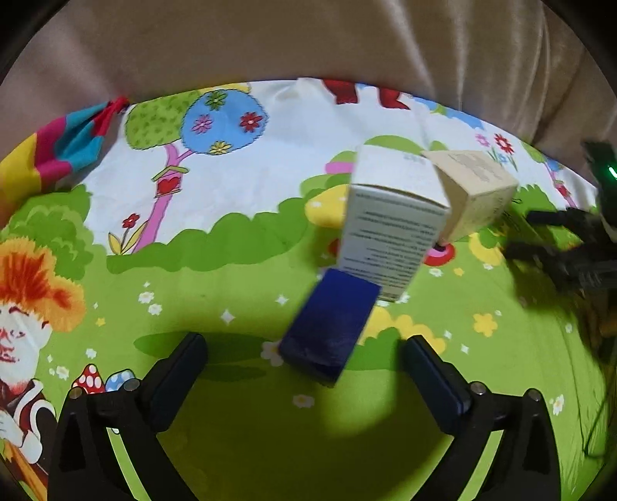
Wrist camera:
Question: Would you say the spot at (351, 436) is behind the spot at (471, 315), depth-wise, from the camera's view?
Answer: no

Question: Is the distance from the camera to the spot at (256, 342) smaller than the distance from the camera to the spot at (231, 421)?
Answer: no

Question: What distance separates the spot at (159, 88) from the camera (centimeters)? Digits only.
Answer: 18.1

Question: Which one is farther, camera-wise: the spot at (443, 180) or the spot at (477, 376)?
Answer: spot at (443, 180)

